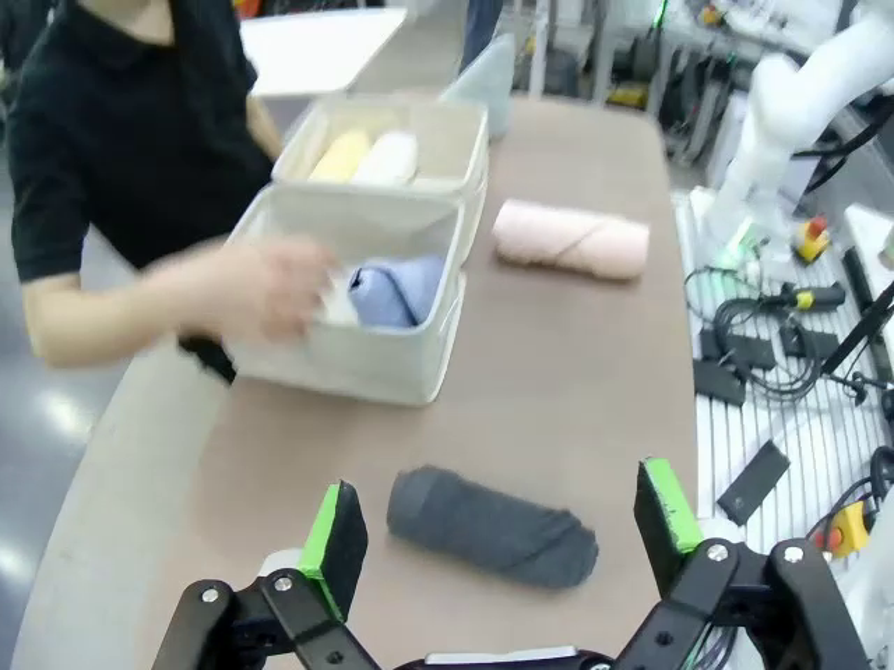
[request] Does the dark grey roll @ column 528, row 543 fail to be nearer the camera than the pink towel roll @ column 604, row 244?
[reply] no
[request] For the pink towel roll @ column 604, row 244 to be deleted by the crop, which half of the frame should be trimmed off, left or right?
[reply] right
